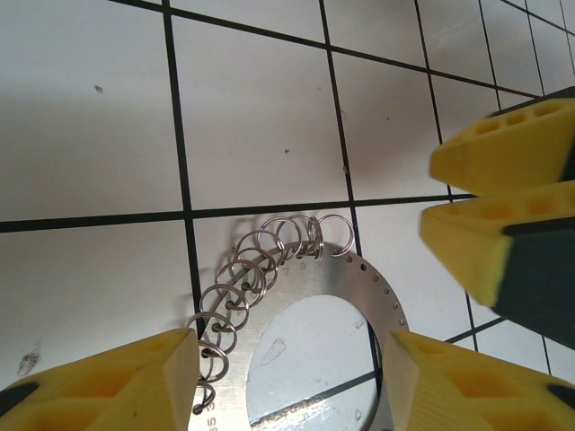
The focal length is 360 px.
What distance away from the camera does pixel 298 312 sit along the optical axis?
7.27 inches

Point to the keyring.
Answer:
[359,296]

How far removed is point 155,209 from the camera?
15.5 cm

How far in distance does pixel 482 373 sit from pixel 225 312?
0.116 meters

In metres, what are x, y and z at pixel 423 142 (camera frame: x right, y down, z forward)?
(0.101, -0.055, 0.259)

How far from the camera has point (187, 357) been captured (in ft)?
0.279

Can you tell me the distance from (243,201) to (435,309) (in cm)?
15.5

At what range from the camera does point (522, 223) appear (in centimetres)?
10.9

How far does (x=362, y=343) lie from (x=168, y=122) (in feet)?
0.516

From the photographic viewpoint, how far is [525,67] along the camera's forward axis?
36.7 centimetres

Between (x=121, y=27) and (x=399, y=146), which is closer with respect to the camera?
(x=121, y=27)

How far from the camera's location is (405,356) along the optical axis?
78mm

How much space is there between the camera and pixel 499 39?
345mm

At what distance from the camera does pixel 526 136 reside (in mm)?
153

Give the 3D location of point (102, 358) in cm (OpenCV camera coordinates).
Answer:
(-3.8, 3.0, 7.4)

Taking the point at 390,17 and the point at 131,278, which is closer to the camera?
the point at 131,278

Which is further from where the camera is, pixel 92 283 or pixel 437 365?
pixel 92 283

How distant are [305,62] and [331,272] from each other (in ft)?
0.409
